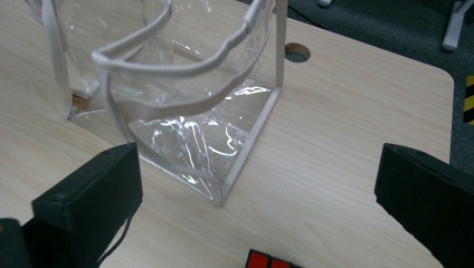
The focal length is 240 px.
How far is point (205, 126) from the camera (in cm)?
33.2
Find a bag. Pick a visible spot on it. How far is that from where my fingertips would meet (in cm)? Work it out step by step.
Where the fingertips would meet: pixel (255, 148), depth ≈ 11.2 cm
Bag: pixel (188, 117), depth ≈ 33.7 cm
Ahead = object depth − fingertip depth = 33.7 − 11.2 = 22.5 cm
Right of the fingertips ≈ -7.5 cm
Down from the fingertips ≈ -2.9 cm
Distance = √(ahead² + right² + down²) = √(22.5² + (-7.5)² + (-2.9)²) = 23.9 cm
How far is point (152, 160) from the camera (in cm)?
30.3
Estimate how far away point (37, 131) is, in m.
0.323
